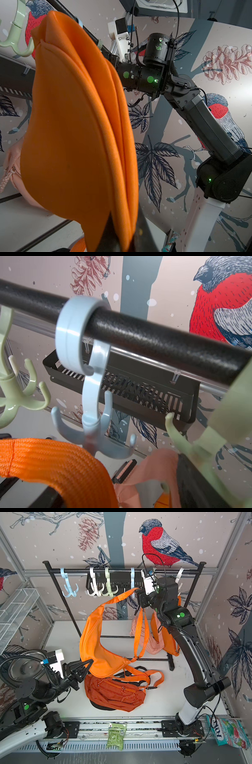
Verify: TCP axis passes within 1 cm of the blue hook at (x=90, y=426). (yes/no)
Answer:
No
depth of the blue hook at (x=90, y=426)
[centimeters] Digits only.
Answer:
11.6
